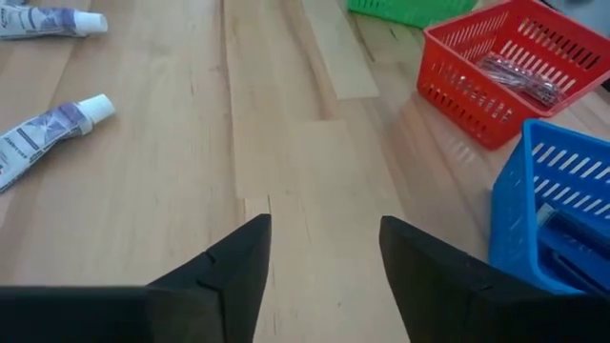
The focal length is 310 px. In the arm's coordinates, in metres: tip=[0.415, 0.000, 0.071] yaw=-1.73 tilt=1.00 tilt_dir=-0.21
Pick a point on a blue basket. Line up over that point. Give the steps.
Blue basket: at (556, 171)
Where the gripper would land: (309, 292)
Offset right in the picture ≈ 0.166 m
Offset up in the picture ≈ 0.074 m
Picture right, in the arm's axes = (cos(yaw), sin(yaw)) = (cos(-1.73), sin(-1.73)) = (-0.159, -0.987)
Picture up, in the arm's axes = (-sin(yaw), cos(yaw)) = (0.987, -0.159)
Move = offset right × picture right + offset up × picture up = 0.166 × (-0.159, -0.987) + 0.074 × (0.987, -0.159) = (0.047, -0.176) m
Target = tip + move = (0.415, 0.000) + (0.047, -0.176) = (0.462, -0.176) m
Distance to move = √(0.047² + (-0.176)²) = 0.182 m
Lined up to begin with (within 0.02 m)? 0.182 ≥ 0.02, so no
